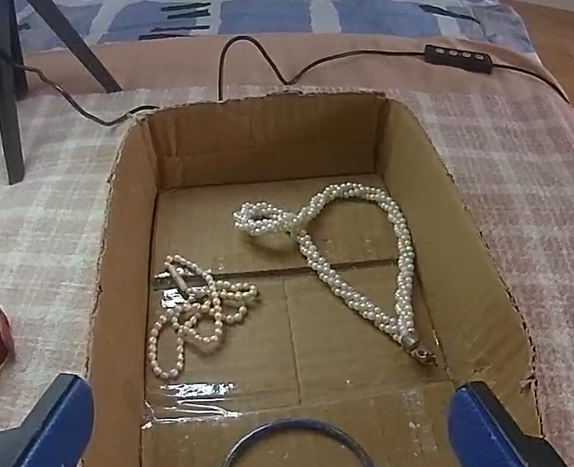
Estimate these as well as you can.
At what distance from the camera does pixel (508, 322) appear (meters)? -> I'd say 0.204m.
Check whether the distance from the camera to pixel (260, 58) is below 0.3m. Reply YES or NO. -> NO
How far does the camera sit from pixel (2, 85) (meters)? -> 0.338m, roughly.
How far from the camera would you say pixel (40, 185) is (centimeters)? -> The camera is 35.0cm from pixel (40, 185).
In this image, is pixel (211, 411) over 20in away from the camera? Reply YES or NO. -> NO
